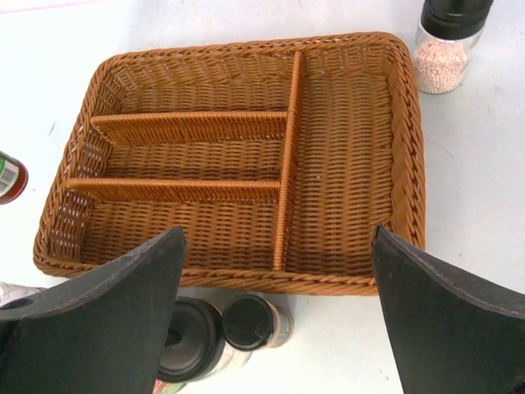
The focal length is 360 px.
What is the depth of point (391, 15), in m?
0.488
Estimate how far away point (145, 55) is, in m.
0.462
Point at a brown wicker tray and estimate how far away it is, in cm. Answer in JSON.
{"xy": [247, 141], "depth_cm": 44.2}
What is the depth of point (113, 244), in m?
0.418
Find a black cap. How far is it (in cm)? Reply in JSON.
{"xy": [452, 20], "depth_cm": 34.0}
